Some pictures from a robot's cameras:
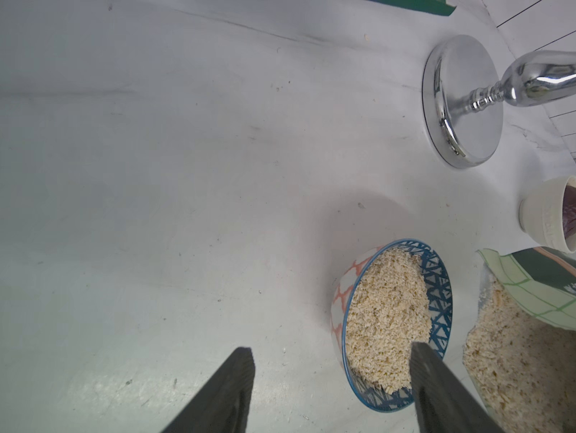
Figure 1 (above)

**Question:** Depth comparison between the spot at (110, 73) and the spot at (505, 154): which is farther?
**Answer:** spot at (505, 154)

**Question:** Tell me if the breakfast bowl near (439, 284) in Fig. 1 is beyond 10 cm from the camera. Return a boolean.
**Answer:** true

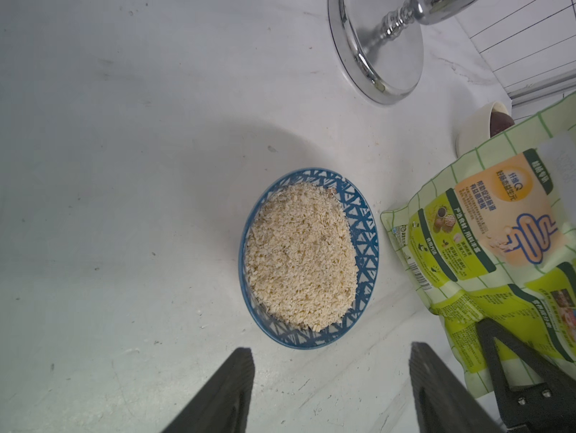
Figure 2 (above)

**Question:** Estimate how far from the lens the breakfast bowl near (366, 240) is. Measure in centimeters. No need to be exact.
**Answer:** 20

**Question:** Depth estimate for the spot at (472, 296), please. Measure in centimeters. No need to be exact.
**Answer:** 19

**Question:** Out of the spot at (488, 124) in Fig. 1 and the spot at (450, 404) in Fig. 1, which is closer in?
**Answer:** spot at (450, 404) in Fig. 1

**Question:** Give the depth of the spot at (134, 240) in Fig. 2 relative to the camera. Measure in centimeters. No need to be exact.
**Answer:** 17

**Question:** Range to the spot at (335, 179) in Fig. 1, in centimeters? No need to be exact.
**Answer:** 21

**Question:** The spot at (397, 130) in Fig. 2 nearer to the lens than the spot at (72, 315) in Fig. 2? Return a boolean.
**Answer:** false

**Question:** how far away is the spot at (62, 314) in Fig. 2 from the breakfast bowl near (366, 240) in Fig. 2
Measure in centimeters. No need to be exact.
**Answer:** 20

